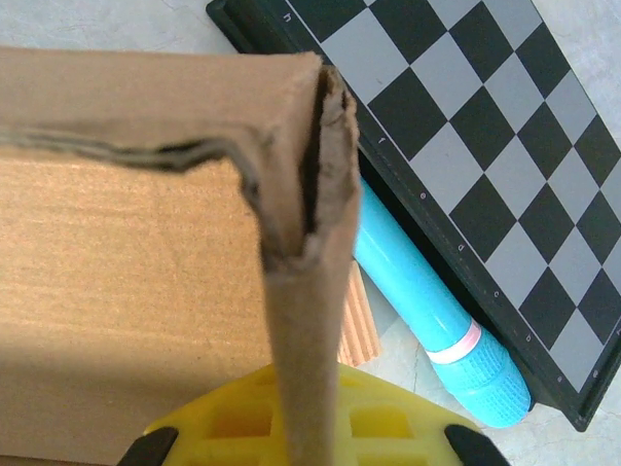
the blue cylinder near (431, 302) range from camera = 0.237 metres
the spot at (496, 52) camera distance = 0.260 metres
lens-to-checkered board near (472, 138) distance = 0.247 metres
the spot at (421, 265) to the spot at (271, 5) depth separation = 0.037 metres
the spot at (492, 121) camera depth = 0.255 metres
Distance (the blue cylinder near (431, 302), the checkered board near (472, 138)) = 0.103 metres
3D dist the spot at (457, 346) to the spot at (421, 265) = 0.053 metres
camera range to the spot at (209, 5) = 0.224 metres
